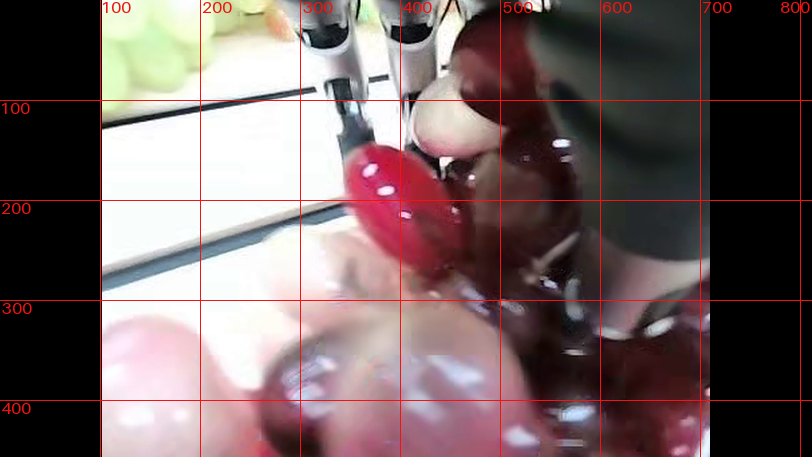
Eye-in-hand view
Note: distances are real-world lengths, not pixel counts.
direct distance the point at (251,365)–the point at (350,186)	67 millimeters
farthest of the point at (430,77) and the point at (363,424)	the point at (430,77)
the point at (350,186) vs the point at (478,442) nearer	the point at (478,442)
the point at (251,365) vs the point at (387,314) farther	the point at (251,365)
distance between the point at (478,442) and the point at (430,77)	107 millimeters
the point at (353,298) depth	107 millimeters
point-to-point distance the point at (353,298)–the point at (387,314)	31 millimeters
